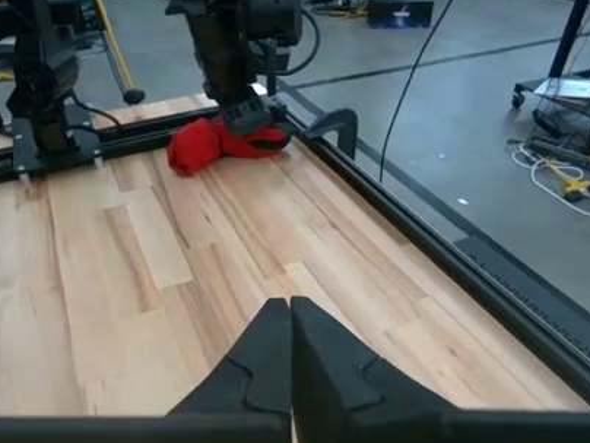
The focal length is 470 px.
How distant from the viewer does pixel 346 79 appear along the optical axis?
11.156ft

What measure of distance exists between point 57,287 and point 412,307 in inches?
14.77

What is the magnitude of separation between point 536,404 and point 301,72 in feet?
10.928

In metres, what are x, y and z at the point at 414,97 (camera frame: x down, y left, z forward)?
(-0.795, -0.751, 3.165)

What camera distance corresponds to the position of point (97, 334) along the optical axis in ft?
1.439

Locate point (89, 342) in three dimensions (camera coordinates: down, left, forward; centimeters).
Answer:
(11.6, 19.7, 43.0)

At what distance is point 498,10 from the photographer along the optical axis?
4858 millimetres

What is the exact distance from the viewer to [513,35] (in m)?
4.217

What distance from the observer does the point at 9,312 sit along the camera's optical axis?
1.489 ft

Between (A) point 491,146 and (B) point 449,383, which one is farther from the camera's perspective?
(A) point 491,146

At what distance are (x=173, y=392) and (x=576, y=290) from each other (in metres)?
1.739

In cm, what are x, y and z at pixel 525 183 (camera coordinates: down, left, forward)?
(-17.4, -105.8, 232.7)

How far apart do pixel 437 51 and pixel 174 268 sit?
384.4 centimetres

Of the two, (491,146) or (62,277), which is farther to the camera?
(491,146)

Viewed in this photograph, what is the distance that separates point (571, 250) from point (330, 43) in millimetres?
2780

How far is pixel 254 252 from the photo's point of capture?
21.58 inches

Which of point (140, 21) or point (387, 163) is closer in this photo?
point (387, 163)

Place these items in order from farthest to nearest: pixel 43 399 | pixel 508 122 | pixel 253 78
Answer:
pixel 508 122, pixel 253 78, pixel 43 399

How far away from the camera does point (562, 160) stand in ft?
8.116

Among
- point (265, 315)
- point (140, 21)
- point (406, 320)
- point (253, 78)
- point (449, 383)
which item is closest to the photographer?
point (265, 315)

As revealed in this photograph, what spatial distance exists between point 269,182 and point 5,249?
351mm

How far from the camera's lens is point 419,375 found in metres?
0.425

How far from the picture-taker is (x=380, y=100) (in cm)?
312.6
